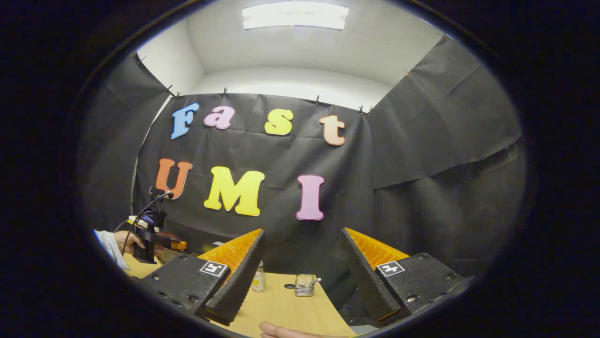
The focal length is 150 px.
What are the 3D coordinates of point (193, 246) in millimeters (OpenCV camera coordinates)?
(-689, 545, 666)

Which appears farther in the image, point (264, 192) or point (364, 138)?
point (364, 138)

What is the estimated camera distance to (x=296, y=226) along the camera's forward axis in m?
0.820

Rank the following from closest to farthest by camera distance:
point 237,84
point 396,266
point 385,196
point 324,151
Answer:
1. point 396,266
2. point 385,196
3. point 324,151
4. point 237,84

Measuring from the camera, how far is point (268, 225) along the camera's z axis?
800 millimetres

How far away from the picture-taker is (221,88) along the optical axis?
1.662 metres

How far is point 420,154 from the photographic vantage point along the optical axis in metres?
0.569

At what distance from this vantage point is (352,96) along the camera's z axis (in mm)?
1726

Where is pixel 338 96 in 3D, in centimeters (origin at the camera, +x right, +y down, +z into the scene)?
(48.9, -110.1, 169.8)

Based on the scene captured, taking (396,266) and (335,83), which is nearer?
(396,266)

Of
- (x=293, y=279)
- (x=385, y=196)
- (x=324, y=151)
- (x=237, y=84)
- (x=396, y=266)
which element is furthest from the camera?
(x=237, y=84)

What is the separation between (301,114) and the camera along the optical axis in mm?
1099

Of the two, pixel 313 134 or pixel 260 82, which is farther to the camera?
pixel 260 82

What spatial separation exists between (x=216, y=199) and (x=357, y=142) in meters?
1.061

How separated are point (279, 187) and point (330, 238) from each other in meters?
0.464

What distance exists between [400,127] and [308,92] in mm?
1362

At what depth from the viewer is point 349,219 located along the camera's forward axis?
84.1 cm

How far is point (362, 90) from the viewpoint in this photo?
180.4cm

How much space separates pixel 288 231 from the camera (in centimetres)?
80.3

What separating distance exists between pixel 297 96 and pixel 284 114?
0.290 m

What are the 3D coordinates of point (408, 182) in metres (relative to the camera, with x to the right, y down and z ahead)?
(0.552, 0.063, 0.629)

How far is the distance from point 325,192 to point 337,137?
0.458 m

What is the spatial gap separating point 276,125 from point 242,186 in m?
0.534
